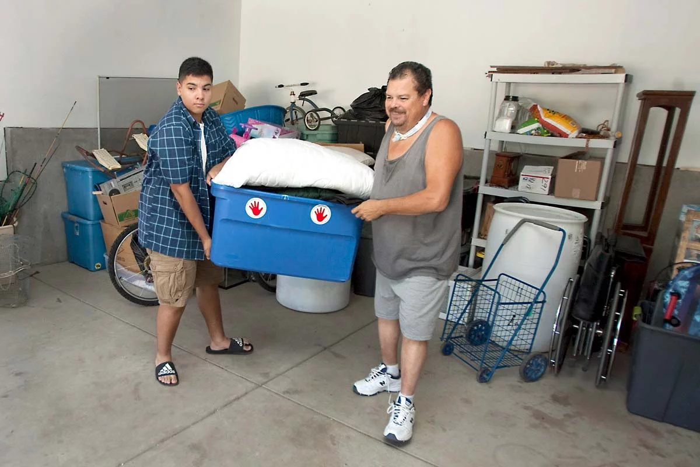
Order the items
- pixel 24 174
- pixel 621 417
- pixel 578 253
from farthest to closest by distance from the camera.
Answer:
pixel 24 174
pixel 578 253
pixel 621 417

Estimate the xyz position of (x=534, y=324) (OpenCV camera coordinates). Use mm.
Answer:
(1073, 527, 3010)

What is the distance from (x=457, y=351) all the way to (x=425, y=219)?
1268mm

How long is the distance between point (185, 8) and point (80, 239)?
2190 millimetres

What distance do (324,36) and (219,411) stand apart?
3.48 metres

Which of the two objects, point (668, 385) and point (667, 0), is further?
point (667, 0)

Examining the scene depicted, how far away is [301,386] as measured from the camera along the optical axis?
2.56 metres

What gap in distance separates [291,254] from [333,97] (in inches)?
110

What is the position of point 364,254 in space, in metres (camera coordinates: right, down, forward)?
(0.10, 0.15, 3.72)

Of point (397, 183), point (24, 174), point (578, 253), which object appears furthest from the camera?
point (24, 174)

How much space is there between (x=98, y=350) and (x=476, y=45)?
3.29 metres

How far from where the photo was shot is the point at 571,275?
2975 mm

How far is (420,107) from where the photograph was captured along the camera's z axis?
2.02 m

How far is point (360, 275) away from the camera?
12.5ft

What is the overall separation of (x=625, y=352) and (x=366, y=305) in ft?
5.47

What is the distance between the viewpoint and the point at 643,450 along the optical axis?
2.25 metres

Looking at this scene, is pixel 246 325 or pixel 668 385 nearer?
pixel 668 385

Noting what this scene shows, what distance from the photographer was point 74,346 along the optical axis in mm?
2787

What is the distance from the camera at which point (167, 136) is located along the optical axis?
2.15 metres

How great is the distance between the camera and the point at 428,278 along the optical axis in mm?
2105

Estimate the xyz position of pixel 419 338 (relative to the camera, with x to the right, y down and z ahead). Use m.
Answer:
(0.29, 0.44, 2.16)

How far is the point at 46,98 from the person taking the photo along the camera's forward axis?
3.81m
